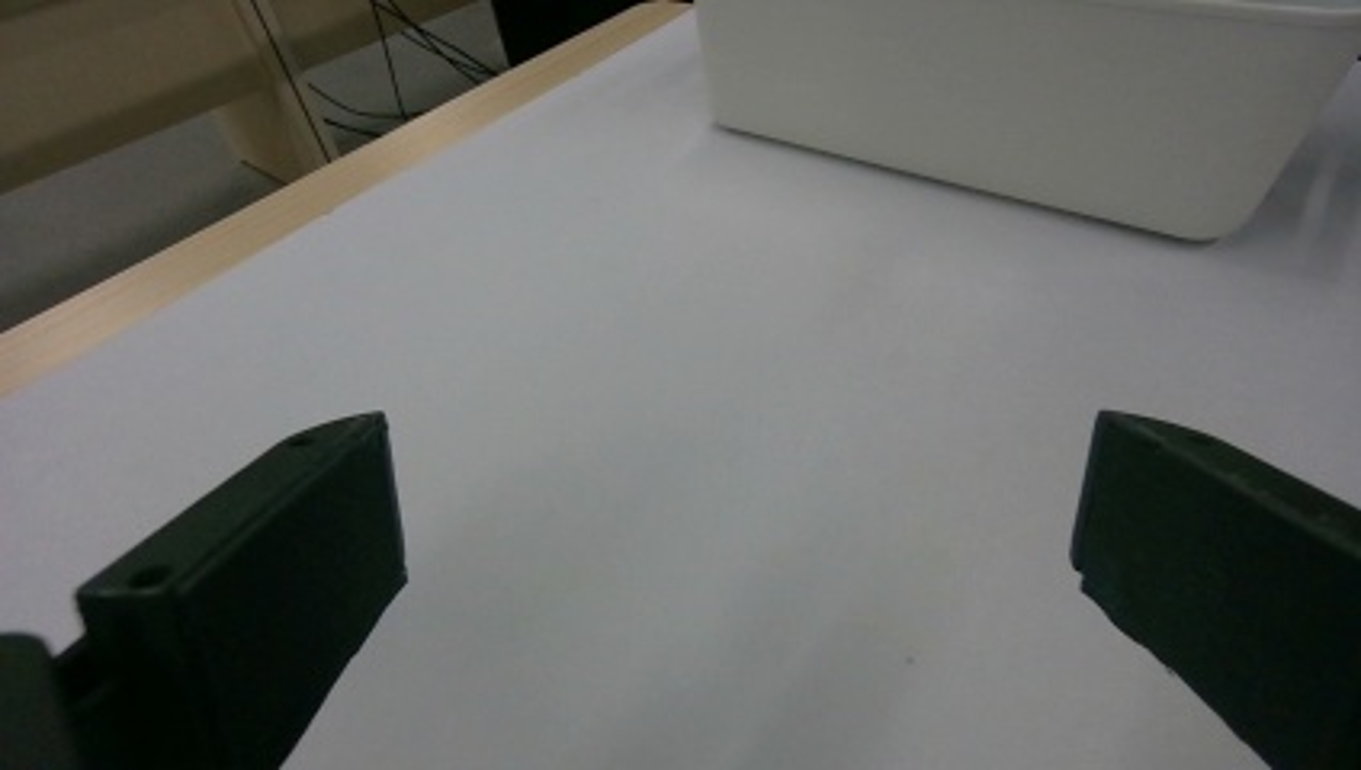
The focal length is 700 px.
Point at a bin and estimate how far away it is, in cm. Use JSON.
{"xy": [1028, 110], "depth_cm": 29.4}
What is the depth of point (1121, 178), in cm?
29.1
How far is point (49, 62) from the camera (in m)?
1.22
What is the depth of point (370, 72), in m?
1.89
